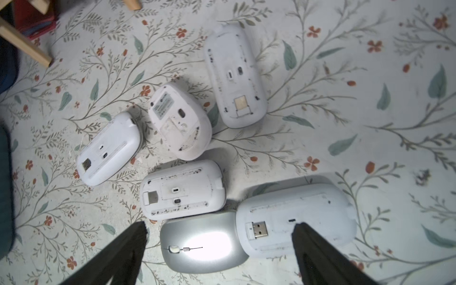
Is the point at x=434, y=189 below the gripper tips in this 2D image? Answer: No.
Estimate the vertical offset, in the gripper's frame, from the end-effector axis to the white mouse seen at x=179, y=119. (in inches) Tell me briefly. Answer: Target offset 1.0 inches up.
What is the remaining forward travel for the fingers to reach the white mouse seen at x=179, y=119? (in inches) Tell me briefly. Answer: Estimated 4.3 inches.
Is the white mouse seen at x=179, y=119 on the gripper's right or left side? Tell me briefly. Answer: Left.
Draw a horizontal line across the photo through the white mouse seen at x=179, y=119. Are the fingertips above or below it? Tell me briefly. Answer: The fingertips appear below the white mouse seen at x=179, y=119 in the photo.
